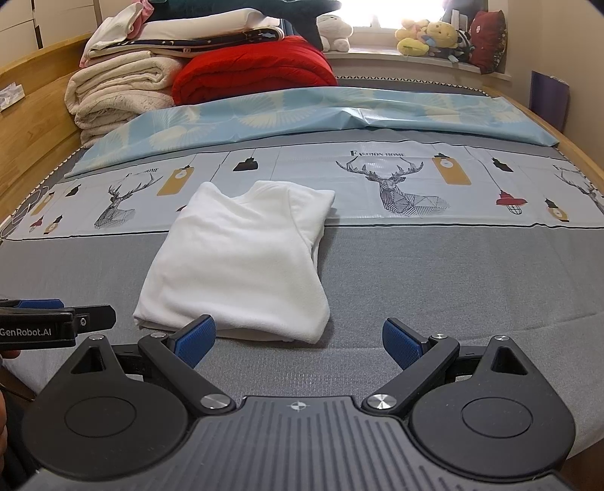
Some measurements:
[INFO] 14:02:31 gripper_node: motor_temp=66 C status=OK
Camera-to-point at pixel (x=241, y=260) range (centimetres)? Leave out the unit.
33
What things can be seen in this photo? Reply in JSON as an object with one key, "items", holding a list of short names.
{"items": ["bed", "grey bed cover with deer pattern", "white folded cloth item", "stack of folded bedding", "light blue fabric", "soft toys", "window", "robot gripper"]}
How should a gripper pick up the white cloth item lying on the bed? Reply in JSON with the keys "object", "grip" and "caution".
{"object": "white cloth item", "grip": "pinch a folded edge gently between both fingers", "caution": "lift slowly so it does not unfold or drag the bed cover along"}
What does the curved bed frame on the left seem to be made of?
It seems to be made of light-coloured wood.
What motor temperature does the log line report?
The log line reports a motor temperature of 66 C.
